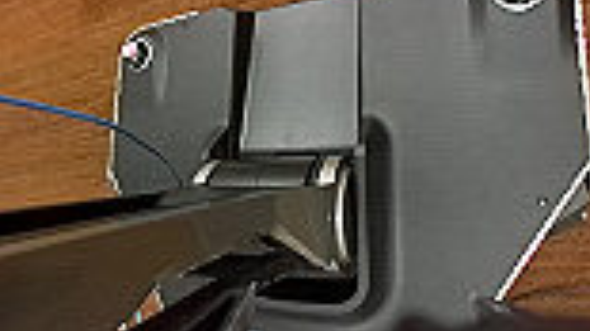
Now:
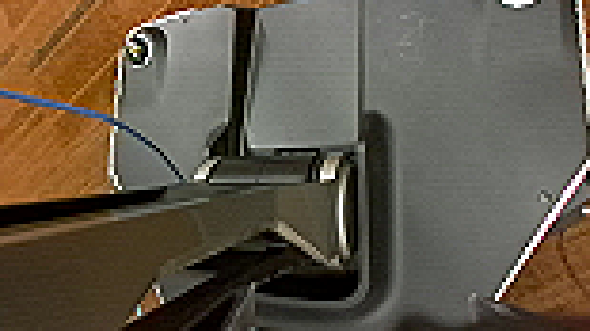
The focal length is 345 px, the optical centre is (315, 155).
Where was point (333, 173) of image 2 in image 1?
[332, 176]
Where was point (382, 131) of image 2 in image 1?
[381, 134]
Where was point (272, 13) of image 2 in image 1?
[271, 16]
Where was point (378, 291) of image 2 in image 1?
[377, 294]
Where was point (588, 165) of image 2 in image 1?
[587, 168]
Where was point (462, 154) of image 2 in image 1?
[461, 157]
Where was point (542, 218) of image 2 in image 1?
[542, 221]
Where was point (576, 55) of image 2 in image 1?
[575, 62]
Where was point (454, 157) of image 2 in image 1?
[453, 161]
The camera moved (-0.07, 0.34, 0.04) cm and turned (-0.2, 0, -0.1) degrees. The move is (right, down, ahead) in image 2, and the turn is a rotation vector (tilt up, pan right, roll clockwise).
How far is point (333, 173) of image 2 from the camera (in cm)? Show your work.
Match in image 1: (332, 176)
Lens distortion: small
Without the rotation = (332, 176) rotated by (0.2, 0, 0.1) degrees = (332, 175)
Parallax in y = 175 − 173 = 2 px, too small to triangulate
Depth by eye ≈ 33.4 cm
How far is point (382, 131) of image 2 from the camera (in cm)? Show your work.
Match in image 1: (381, 134)
Lens distortion: small
Without the rotation = (381, 134) rotated by (0.2, 0, 0.1) degrees = (381, 133)
Parallax in y = 133 − 131 = 2 px, too small to triangulate
Depth by eye ≈ 40.7 cm
